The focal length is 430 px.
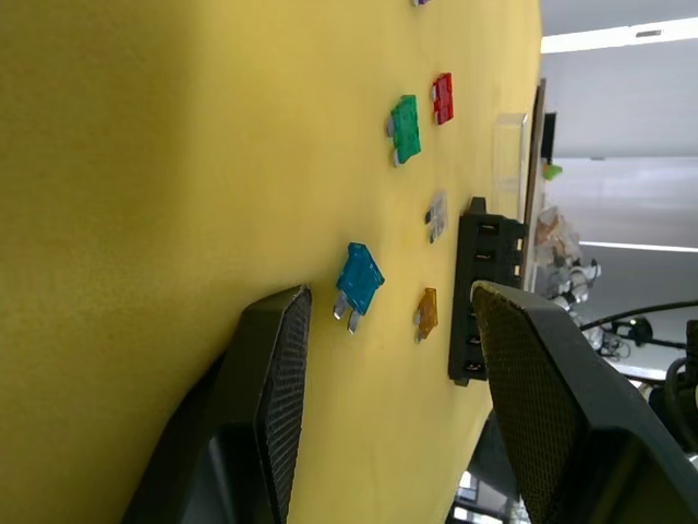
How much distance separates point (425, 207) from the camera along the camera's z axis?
0.182 metres

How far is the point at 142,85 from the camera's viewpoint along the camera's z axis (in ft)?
0.197

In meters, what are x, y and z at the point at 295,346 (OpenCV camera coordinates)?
(-0.010, 0.016, 0.076)

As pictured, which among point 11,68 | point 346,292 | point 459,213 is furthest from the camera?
point 459,213

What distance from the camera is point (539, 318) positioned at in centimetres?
7.0

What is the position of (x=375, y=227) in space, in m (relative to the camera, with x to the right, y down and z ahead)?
(0.008, -0.010, 0.134)

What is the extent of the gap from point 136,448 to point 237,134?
5.4 centimetres

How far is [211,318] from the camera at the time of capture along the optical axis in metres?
0.075

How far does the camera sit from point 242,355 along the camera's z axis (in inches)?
2.56

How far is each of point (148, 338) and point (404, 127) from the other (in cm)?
10.1

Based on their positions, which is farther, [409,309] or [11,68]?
[409,309]

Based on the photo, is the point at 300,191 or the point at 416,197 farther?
the point at 416,197

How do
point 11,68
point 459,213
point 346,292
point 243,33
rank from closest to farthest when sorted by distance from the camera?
point 11,68
point 243,33
point 346,292
point 459,213

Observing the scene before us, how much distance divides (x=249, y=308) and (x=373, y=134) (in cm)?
7.1

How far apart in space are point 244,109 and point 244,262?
0.028 m

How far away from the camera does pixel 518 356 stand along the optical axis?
0.073 meters

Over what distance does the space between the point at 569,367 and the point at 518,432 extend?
1.9 centimetres

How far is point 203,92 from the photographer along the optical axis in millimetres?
69

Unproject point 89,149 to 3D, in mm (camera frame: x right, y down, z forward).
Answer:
(-34, -14, 55)

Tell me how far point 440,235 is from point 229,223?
13.9 centimetres

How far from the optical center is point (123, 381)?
0.063 metres

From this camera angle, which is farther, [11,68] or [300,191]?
[300,191]

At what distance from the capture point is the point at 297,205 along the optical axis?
0.312 ft
